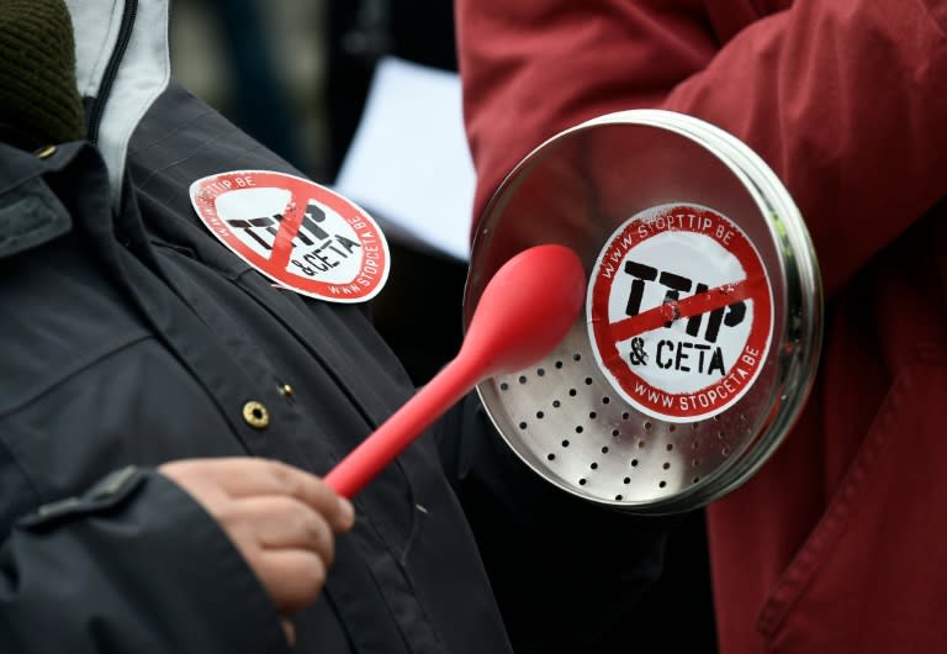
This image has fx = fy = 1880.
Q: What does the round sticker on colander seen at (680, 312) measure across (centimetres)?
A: Around 9.8 cm.
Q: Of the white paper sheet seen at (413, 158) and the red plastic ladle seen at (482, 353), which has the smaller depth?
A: The red plastic ladle.
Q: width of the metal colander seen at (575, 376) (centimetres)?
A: Around 18.4 cm.
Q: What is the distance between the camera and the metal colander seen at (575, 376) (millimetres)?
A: Around 892 mm.
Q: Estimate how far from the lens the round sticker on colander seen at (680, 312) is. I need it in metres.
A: Around 0.863 m.
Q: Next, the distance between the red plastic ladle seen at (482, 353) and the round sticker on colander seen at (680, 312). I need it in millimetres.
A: Around 103 mm.
